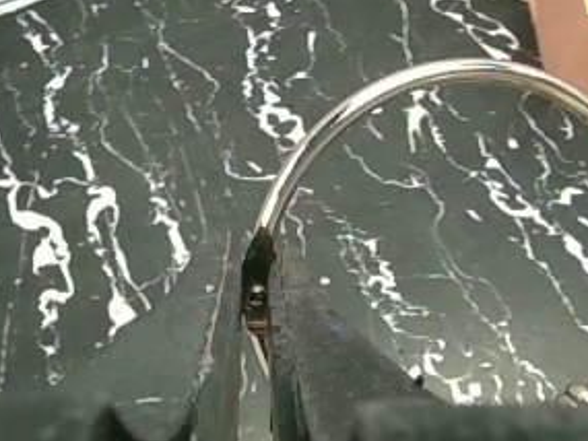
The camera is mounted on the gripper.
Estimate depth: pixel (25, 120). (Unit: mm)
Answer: Roughly 535 mm from the viewpoint.
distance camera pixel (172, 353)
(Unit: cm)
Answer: The depth is 8.9 cm.
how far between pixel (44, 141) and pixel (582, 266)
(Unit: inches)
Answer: roughly 13.7 in
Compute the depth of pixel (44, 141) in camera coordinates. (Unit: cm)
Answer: I'd say 52.9 cm.
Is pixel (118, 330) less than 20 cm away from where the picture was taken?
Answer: no
